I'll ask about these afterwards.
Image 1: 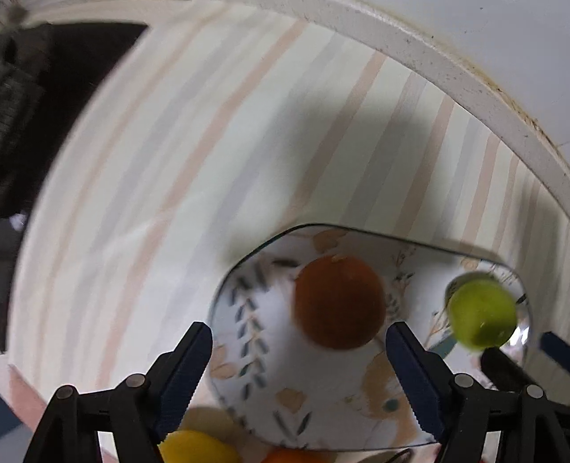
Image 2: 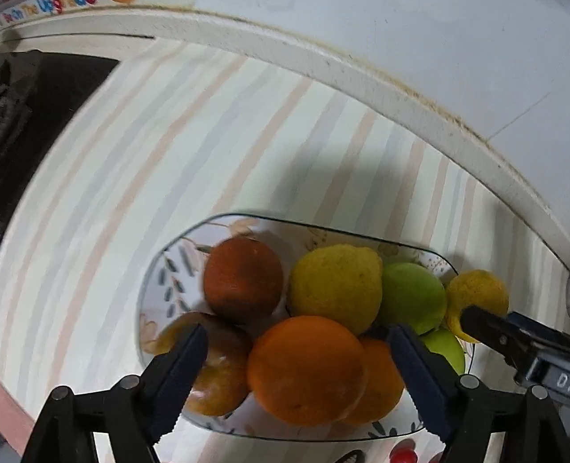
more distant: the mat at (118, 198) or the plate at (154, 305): the mat
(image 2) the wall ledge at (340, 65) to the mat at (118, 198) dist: 9.7 inches
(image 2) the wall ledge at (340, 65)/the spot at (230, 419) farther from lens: the wall ledge at (340, 65)
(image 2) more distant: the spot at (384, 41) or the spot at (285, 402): the spot at (384, 41)
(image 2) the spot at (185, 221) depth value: 8.4 inches
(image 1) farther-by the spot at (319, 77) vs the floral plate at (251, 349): 1.3 inches
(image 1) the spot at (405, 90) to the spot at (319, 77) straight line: 3.3 inches
